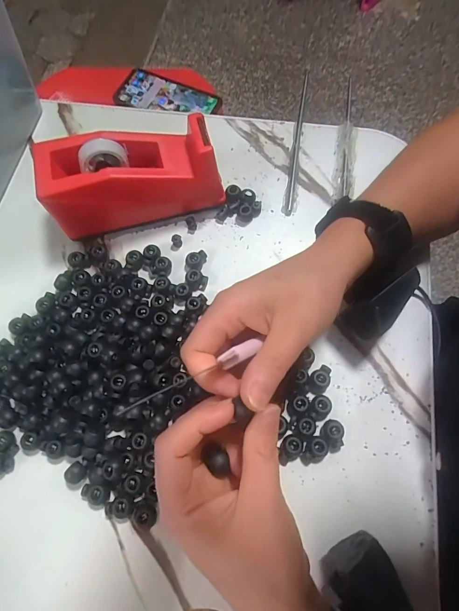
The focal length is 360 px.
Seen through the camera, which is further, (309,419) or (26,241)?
(26,241)

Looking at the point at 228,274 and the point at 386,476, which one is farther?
the point at 228,274

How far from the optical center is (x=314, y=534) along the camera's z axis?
0.834 ft

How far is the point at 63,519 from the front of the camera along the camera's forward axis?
263 mm

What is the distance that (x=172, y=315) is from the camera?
0.301m

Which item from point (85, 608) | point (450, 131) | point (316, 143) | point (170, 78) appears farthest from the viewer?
point (170, 78)

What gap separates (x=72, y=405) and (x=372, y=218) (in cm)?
25.4

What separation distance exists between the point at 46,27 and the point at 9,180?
1423 mm

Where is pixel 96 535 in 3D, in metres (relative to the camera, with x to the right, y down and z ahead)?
(-0.095, 0.164, 0.257)

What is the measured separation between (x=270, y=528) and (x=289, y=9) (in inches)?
70.50

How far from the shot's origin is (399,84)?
140.1cm

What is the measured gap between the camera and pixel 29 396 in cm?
27.1

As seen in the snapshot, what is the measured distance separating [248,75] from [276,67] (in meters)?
0.139

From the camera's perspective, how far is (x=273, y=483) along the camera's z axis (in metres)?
0.184

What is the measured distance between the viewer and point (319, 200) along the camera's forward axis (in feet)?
1.138

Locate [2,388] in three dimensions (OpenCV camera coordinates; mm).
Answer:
(-180, 65, 284)

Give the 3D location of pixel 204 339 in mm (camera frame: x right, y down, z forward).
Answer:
(-15, 19, 207)

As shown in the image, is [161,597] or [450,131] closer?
[161,597]

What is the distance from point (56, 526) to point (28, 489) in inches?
1.38

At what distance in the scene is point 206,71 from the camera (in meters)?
1.356

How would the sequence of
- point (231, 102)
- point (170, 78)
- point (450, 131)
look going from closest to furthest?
point (450, 131) → point (170, 78) → point (231, 102)

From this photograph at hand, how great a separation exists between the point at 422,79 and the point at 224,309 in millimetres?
1704

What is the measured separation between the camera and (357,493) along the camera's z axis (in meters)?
0.261
